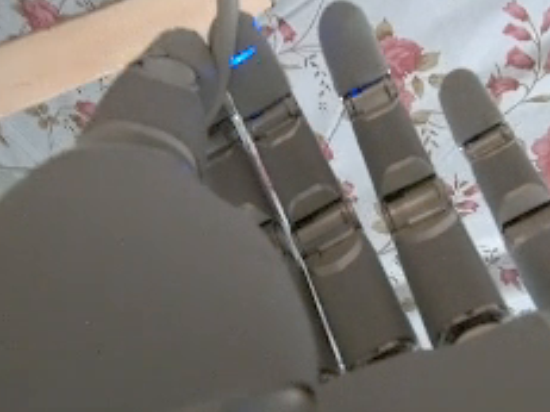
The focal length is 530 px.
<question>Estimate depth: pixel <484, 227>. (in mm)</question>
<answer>617 mm</answer>
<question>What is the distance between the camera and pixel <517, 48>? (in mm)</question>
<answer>494 mm</answer>
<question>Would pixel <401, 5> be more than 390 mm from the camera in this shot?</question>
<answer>yes</answer>
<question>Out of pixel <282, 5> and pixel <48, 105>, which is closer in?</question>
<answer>pixel <282, 5></answer>
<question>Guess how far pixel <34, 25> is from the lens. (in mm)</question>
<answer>709 mm</answer>
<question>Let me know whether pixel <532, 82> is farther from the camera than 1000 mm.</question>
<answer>no</answer>
